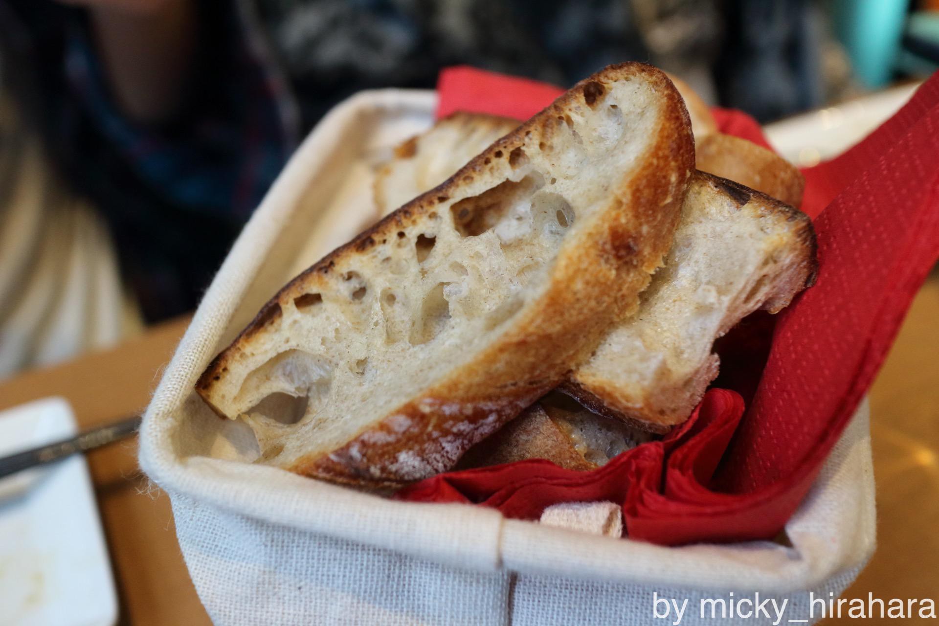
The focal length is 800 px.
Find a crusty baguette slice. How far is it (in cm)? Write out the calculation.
Position in the image: (467, 292)
Edges: (260, 457), (688, 123)
Apparent span = √((688 − 260)² + (457 − 123)²) = 543 px
Actual span ≈ 12.0 cm
Distance from the camera = focal length × actual span / apparent span = 800 × 12.0 / 543 = 17.7 cm
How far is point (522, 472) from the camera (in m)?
0.161
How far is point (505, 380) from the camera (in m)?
0.160
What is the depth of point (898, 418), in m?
0.237
